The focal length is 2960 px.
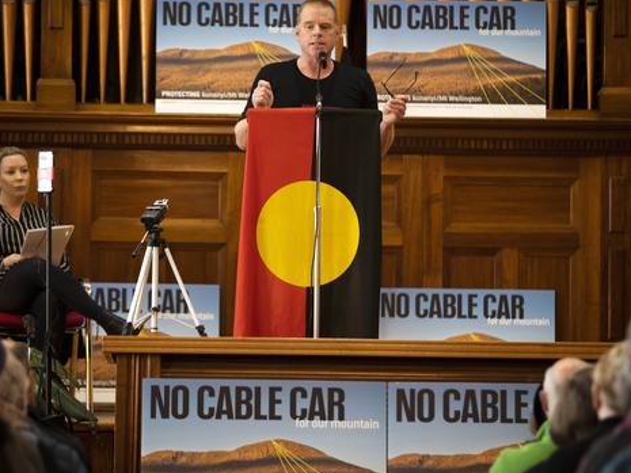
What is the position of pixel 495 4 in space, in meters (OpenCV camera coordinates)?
(1.04, -1.33, 17.00)

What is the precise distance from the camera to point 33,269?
1408cm

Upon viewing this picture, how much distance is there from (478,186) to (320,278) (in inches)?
226

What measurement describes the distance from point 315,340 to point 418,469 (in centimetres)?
61

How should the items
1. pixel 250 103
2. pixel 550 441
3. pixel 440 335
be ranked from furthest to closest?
1. pixel 440 335
2. pixel 250 103
3. pixel 550 441

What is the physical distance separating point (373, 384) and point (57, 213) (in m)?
6.61

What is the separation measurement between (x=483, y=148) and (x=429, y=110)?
50 cm

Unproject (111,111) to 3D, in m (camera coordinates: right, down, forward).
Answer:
(-1.18, -0.72, 17.16)

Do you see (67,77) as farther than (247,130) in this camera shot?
Yes

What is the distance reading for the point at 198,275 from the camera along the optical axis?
674 inches

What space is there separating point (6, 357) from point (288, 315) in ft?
15.3

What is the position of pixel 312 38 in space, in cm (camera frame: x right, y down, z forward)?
(-1, -82, 1229)

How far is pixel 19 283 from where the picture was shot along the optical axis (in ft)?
46.1

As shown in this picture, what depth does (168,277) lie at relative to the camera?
667 inches

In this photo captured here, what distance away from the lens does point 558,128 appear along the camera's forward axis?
1722cm

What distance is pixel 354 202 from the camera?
38.8ft

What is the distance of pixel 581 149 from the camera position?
17298 mm

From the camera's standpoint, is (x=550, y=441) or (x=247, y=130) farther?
(x=247, y=130)

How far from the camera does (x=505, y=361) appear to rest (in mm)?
10921

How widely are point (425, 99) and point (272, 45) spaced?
0.93 metres

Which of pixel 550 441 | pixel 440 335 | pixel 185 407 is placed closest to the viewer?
pixel 550 441

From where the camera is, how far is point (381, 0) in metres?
16.9

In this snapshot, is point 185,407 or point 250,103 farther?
point 250,103
